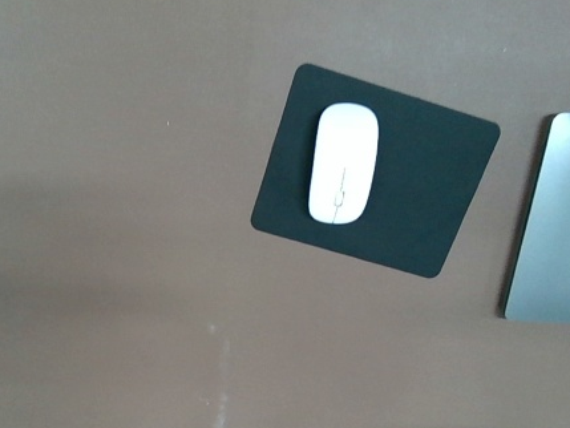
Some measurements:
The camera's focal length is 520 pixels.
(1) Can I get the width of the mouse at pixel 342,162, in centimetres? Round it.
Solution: Probably around 6 cm.
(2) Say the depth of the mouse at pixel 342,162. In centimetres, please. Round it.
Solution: 48 cm or so.
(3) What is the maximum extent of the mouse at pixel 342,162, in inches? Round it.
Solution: About 4 in.
